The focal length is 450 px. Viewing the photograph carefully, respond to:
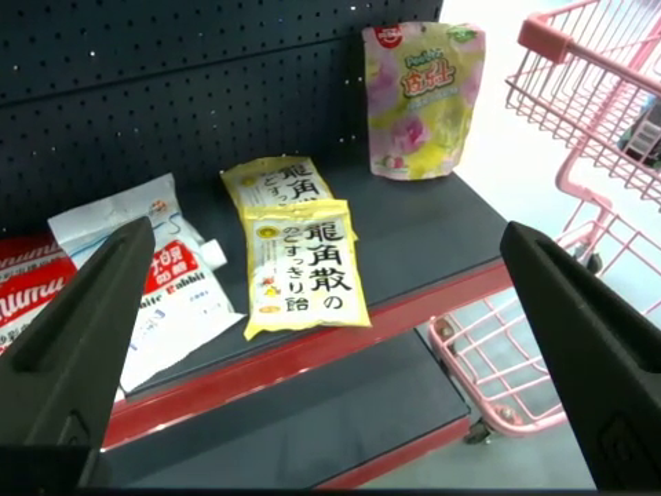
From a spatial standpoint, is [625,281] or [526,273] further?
[625,281]

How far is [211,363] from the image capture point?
447mm

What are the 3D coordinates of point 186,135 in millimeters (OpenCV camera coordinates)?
(-189, -146, 581)

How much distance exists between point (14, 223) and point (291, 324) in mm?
386

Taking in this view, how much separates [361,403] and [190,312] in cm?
47.6

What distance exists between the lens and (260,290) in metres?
0.48

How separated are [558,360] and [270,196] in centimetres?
51.7

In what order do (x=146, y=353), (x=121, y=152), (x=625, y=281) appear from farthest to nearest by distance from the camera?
(x=625, y=281) > (x=121, y=152) > (x=146, y=353)

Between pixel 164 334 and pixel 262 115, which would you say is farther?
pixel 262 115

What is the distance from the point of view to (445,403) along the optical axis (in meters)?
0.85

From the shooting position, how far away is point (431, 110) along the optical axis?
618 mm

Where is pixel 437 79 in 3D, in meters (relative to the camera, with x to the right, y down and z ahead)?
(0.138, -0.221, 0.607)

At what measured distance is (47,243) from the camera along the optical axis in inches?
20.86

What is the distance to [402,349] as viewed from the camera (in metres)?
0.91

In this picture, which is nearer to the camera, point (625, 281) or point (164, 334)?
point (164, 334)

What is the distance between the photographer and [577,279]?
0.11 m

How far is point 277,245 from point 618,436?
0.46m

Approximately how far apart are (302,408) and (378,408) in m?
0.14

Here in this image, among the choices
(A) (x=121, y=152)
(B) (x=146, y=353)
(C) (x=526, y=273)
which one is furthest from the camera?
(A) (x=121, y=152)

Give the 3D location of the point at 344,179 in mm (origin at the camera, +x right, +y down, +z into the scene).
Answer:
(19, -97, 656)

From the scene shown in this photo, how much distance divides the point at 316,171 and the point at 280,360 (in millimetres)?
282

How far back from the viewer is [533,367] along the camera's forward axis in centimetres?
107.3

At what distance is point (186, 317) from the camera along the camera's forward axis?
454mm
